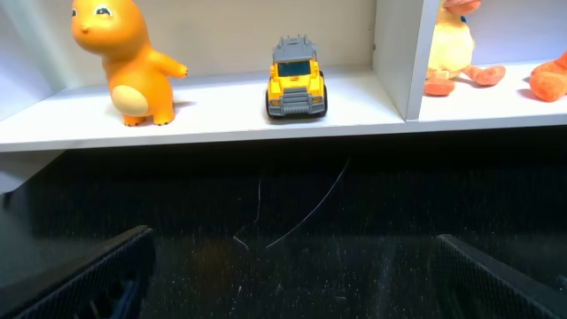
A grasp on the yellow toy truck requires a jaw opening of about 2.1 inches.
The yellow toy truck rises 2.8 inches from the shelf.
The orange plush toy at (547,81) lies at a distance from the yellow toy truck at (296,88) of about 9.6 inches.
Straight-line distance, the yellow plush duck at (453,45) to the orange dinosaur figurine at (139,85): 13.6 inches.
